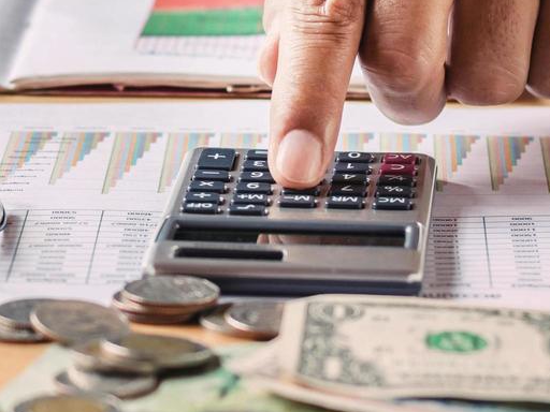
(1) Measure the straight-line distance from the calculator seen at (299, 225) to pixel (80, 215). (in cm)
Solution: ~6.8 cm
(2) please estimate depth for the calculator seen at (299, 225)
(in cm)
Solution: Somewhere near 65.3 cm.
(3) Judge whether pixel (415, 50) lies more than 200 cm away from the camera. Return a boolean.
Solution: False
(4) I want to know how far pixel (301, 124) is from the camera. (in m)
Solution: Close to 0.670 m.
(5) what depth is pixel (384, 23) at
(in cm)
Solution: Around 68.9 cm.
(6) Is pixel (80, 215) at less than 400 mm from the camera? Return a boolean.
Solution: False
